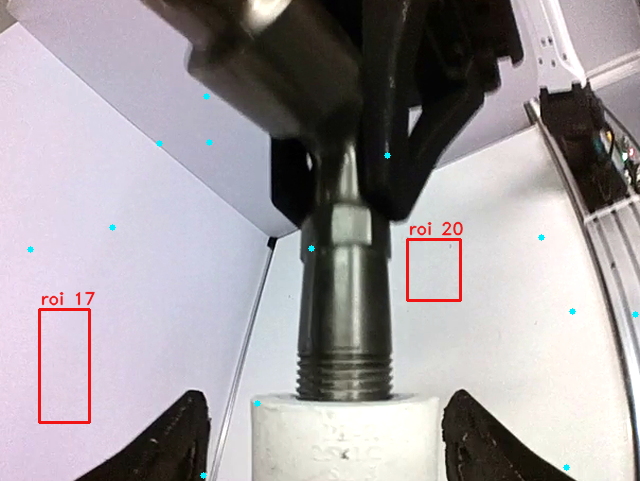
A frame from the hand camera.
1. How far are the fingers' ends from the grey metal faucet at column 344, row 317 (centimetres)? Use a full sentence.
Distance from the claw tips to the grey metal faucet at column 344, row 317 is estimated at 4.3 cm.
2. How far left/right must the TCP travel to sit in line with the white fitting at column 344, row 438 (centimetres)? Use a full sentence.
The side offset from the fingertips to the white fitting at column 344, row 438 works out to 0.2 cm right.
